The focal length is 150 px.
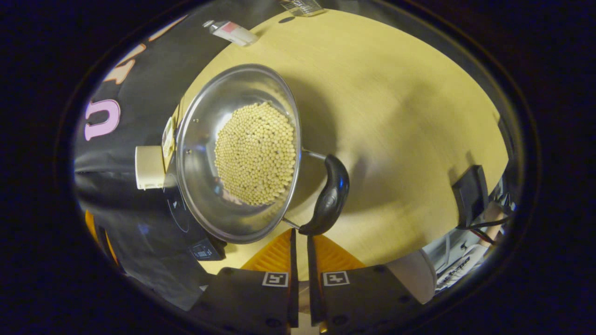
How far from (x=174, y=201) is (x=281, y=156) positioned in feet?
1.264

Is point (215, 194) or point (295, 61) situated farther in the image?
point (215, 194)

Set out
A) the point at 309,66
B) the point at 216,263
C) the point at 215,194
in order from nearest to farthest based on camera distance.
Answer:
the point at 309,66, the point at 215,194, the point at 216,263

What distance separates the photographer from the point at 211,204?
0.782 feet

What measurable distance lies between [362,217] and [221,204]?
0.787ft

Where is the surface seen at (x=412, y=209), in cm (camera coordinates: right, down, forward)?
(14.1, 5.3, 13.9)

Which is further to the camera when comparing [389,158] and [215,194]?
[215,194]

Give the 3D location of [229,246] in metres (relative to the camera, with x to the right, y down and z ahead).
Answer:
(-0.171, 0.210, 0.297)

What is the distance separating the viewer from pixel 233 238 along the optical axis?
0.583ft

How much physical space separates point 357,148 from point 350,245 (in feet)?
0.488

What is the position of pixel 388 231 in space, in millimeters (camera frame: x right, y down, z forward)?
(116, 88, 153)

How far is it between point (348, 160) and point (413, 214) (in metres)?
0.118

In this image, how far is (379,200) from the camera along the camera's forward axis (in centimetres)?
15.9

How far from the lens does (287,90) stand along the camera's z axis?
0.113 m

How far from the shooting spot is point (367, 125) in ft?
0.519

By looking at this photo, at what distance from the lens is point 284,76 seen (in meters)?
0.203

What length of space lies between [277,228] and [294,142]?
15.4 cm

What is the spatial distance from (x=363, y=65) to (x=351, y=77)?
1.36 inches

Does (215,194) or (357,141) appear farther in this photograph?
(215,194)

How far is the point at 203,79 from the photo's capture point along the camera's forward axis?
340 millimetres

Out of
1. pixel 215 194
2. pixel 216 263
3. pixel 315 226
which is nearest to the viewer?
pixel 315 226

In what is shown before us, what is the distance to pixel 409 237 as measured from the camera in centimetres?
13.9

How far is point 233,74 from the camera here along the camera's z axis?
16.3 centimetres
